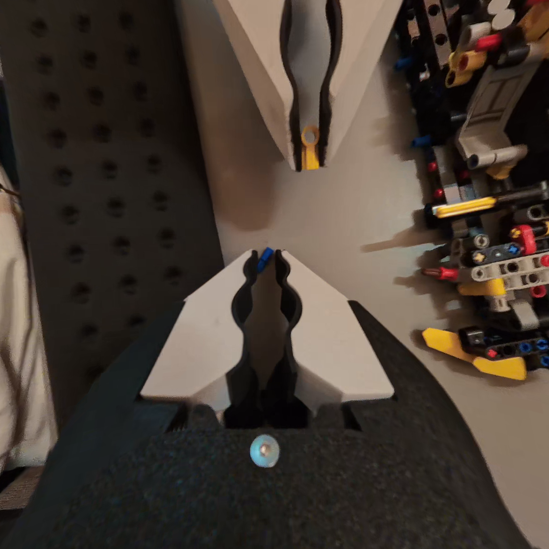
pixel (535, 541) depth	0.141 meters
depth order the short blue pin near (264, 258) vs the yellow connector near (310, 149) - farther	the short blue pin
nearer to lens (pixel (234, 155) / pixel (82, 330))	pixel (82, 330)
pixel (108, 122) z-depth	0.138 meters
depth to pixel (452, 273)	0.133 meters
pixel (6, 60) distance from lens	0.137 meters
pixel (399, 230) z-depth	0.153 meters
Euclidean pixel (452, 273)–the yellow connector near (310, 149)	0.099 meters
